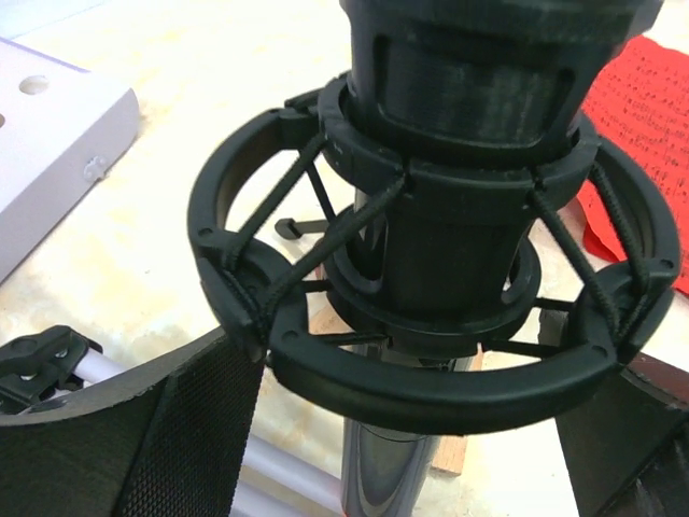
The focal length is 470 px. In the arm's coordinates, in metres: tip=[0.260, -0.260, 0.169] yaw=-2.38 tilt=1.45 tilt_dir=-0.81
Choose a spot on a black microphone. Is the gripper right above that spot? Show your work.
Black microphone: pixel (448, 126)
Going straight down, the gripper lands at: (403, 319)
Offset right in the image ≈ 0.004 m
Offset up in the image ≈ -0.003 m
Image right, in the arm's axes = (cos(yaw), sin(yaw)) = (cos(-2.38), sin(-2.38)) = (-0.724, -0.690)
Image up, in the arm's axes = (-sin(yaw), cos(yaw)) = (0.690, -0.724)
Move = offset right * image right + offset up * image up = 0.004 * (-0.724, -0.690) + (-0.003) * (0.690, -0.724) = (-0.005, -0.001) m
New position = tip + move = (0.260, -0.260) + (-0.005, -0.001) = (0.255, -0.261) m
Length of the move = sqrt((-0.005)^2 + (-0.001)^2) = 0.005 m
Lined up (within 0.02 m)? 0.005 < 0.02, so yes
